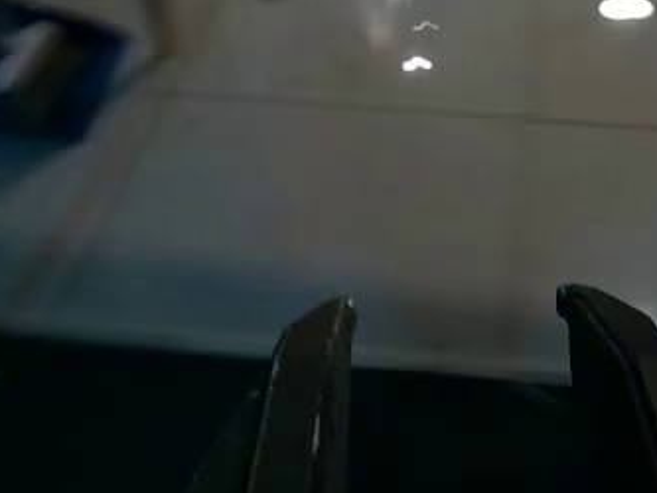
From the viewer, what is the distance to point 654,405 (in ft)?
0.26

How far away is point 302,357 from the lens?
0.09 metres

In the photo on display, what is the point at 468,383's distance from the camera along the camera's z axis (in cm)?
86.5

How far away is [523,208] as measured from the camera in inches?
39.47

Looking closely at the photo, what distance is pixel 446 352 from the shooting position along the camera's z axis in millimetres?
894
